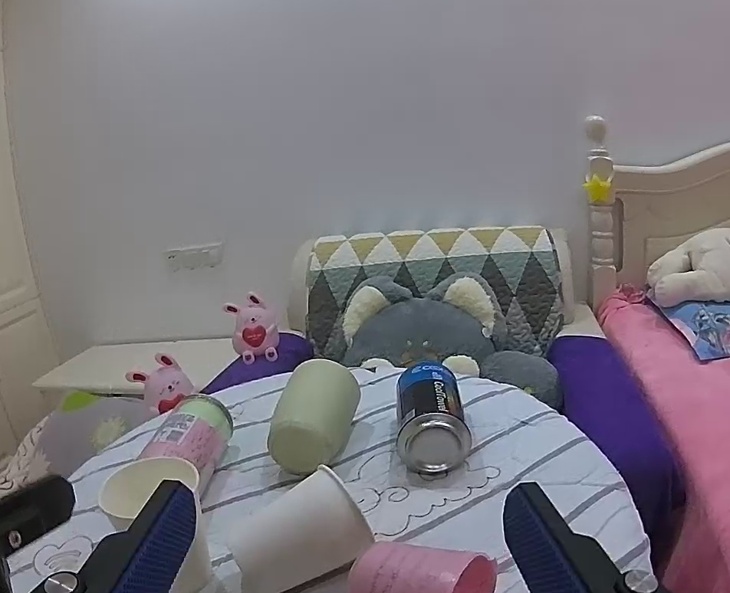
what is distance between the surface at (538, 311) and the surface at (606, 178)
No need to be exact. approx 406mm
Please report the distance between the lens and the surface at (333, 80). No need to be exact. It's 1248mm away.
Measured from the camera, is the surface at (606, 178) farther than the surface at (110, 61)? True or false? false
